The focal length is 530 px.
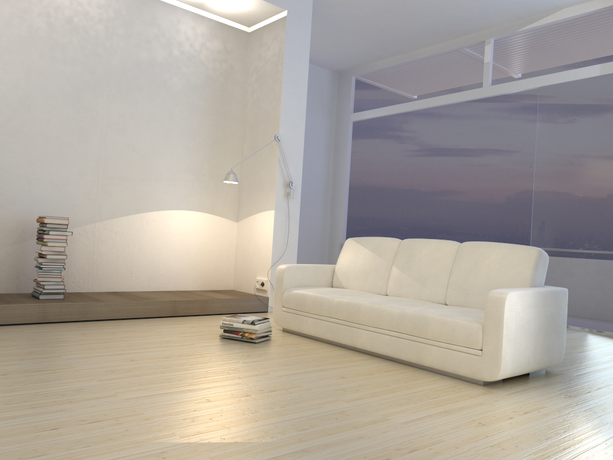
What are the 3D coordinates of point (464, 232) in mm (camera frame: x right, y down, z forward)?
(3421, 58, 11470)

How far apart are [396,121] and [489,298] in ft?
30.1

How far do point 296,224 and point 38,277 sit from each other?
2583mm

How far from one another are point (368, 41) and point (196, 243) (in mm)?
3751

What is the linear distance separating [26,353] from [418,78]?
7.12 meters

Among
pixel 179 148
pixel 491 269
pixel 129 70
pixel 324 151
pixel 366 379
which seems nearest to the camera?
pixel 366 379

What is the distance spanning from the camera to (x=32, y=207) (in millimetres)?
4770

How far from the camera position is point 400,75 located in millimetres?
8448

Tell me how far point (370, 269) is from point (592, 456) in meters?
2.58

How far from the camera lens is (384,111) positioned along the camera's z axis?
7.99 metres

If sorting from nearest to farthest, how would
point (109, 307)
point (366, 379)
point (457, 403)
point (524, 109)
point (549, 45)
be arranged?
point (457, 403)
point (366, 379)
point (109, 307)
point (549, 45)
point (524, 109)

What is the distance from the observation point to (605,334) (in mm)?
5481

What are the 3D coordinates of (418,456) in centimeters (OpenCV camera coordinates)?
(42, 85, 199)

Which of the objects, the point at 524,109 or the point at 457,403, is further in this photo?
the point at 524,109

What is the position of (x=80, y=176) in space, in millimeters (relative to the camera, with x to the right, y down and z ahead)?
(-2142, -508, 5032)

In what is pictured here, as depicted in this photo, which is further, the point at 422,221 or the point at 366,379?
the point at 422,221

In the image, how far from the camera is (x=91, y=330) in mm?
4038

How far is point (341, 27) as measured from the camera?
6.92m

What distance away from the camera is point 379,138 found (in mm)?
11834

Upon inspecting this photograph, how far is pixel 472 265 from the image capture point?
386cm

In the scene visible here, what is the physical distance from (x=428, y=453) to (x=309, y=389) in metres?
0.89

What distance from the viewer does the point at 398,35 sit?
7.04m

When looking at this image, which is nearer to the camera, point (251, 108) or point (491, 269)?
point (491, 269)
